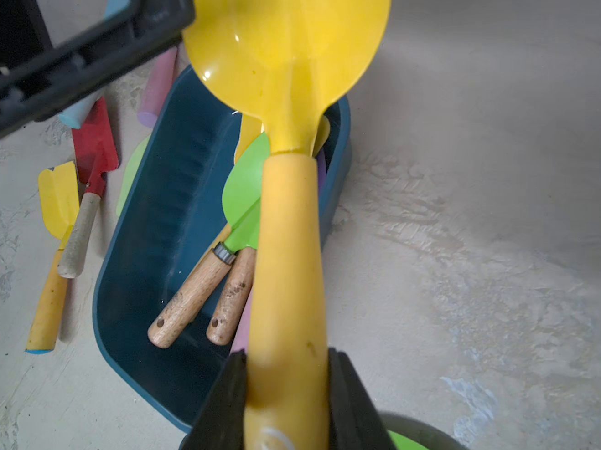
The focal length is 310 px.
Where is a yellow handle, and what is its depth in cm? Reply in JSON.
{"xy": [288, 375], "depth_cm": 7.2}
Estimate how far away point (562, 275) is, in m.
0.192
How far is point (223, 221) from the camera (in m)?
0.298
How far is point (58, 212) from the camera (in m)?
0.378
